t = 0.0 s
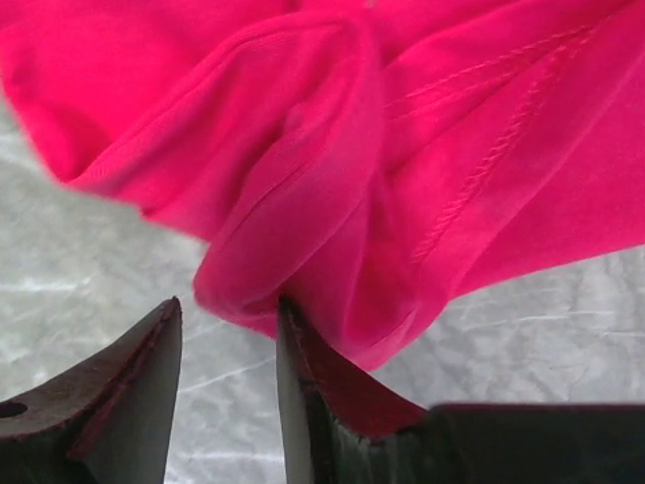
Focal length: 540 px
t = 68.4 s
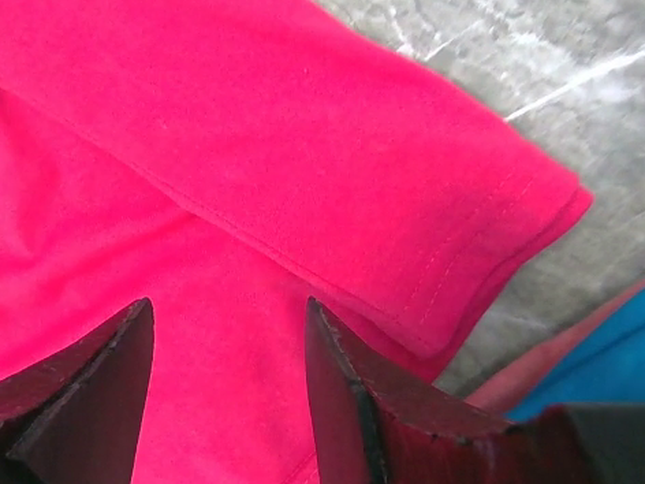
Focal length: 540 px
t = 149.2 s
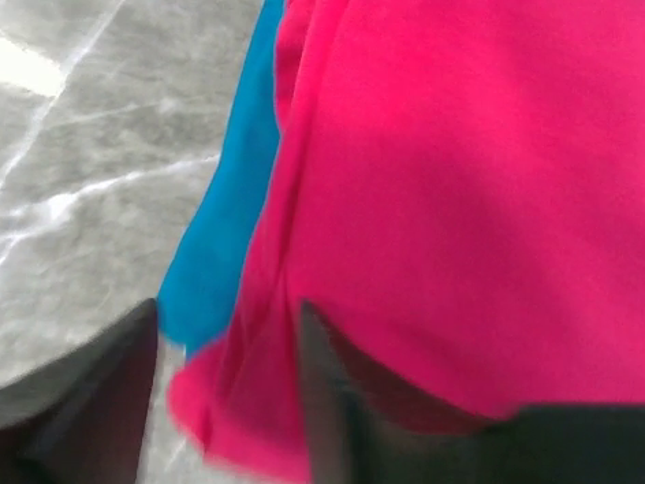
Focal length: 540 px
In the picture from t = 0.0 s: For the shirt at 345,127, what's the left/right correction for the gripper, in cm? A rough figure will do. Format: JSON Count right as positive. {"right_cm": 3}
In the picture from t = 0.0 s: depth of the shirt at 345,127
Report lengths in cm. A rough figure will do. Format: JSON {"value_cm": 12}
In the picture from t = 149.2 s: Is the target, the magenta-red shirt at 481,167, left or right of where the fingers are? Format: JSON {"value": "right"}
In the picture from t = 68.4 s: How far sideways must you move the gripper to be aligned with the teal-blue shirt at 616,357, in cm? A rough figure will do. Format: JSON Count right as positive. {"right_cm": 11}
